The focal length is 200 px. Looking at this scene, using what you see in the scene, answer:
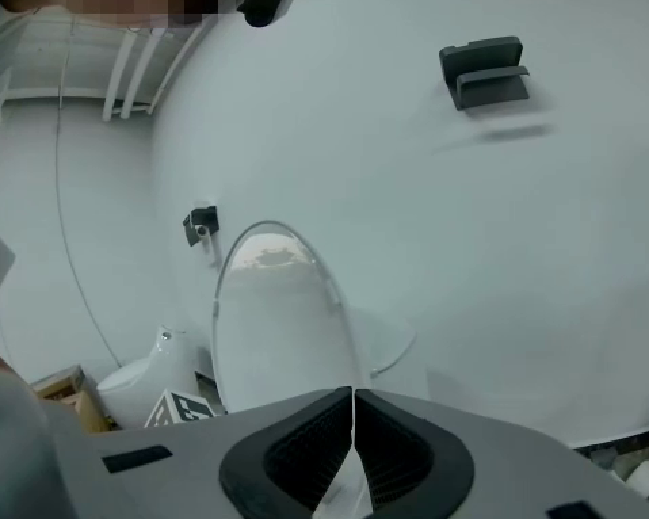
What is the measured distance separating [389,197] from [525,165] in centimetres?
30.0

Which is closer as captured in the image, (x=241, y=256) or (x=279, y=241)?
(x=279, y=241)

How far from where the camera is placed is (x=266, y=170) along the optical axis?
683mm

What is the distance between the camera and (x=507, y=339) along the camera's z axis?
1.055 feet

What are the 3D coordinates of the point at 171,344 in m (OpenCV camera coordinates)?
(-0.851, 0.427, 0.947)

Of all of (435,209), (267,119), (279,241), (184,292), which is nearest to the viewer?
(279,241)

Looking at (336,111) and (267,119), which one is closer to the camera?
(336,111)

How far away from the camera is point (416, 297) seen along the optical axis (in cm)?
44.2

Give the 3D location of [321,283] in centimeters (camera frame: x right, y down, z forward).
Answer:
(-0.3, 2.8, 23.7)

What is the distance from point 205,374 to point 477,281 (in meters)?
1.827

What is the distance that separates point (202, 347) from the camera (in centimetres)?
127.4

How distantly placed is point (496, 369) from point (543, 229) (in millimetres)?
338

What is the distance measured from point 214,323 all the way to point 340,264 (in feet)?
1.109

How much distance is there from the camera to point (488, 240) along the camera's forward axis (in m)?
0.340

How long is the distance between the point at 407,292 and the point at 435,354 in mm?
179

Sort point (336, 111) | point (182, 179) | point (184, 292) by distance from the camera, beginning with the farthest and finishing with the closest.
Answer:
point (184, 292) > point (182, 179) > point (336, 111)

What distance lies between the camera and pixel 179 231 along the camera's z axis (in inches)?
46.64

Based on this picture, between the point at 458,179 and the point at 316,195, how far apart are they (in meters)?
0.365

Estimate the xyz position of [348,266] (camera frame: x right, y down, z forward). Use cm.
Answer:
(6.5, 1.8, 54.3)

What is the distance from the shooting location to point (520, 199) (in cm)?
29.2

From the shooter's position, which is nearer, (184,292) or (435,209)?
(435,209)

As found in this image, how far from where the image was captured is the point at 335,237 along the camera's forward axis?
0.557m

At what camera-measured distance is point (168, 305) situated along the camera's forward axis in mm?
1586
